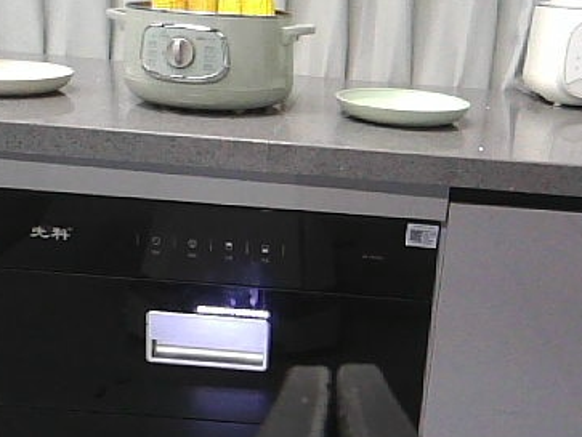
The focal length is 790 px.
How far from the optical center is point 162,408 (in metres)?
1.131

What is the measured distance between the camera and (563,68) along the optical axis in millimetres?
1339

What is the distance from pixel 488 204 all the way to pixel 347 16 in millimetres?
692

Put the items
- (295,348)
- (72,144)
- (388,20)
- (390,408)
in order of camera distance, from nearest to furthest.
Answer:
(390,408) → (72,144) → (295,348) → (388,20)

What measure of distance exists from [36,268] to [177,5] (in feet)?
1.424

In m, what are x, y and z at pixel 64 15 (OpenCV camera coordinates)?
(-0.444, -0.402, 1.614)

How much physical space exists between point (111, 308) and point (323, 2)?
2.563ft

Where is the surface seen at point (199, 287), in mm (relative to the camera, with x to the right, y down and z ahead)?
(-121, 92, 1067)

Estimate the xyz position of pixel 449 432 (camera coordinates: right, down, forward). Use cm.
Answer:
(22.1, 29.9, 109.8)

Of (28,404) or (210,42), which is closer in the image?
(210,42)

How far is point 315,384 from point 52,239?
1.006 metres

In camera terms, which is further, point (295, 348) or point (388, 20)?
point (388, 20)

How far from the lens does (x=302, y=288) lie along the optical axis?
1.054 metres

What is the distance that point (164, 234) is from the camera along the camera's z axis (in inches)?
41.24

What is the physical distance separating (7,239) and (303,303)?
0.396 metres

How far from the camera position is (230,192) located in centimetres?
101.9

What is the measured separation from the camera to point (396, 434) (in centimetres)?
9.4

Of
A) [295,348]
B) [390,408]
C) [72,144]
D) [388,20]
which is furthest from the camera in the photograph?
[388,20]

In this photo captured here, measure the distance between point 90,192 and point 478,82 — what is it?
853 mm

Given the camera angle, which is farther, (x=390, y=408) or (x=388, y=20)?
(x=388, y=20)

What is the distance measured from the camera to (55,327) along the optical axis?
3.622ft

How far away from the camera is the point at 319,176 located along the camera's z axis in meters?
0.997

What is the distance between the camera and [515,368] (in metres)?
1.056
